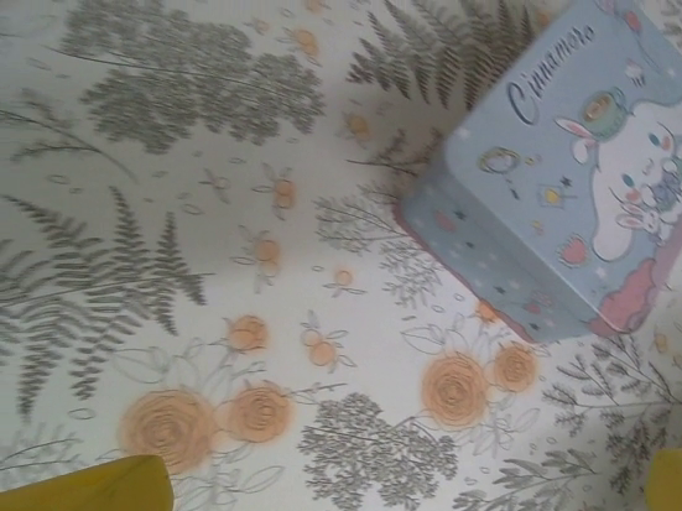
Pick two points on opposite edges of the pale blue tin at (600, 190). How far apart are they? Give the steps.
True size: about 12.6 cm
Endpoints: (491, 90), (674, 257)
Apparent size = sqrt((674 - 491)^2 + (257 - 90)^2) = 248 px
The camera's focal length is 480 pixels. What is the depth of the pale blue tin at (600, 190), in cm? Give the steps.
Distance from the camera = focal length * true size / apparent size = 480 * 12.6 / 248 = 24.4 cm
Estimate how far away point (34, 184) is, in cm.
22.1
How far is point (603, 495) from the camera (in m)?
0.29
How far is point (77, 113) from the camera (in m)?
0.23
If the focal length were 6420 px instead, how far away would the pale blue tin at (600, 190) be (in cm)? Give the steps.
Distance from the camera = focal length * true size / apparent size = 6420 * 12.6 / 248 = 326.2 cm
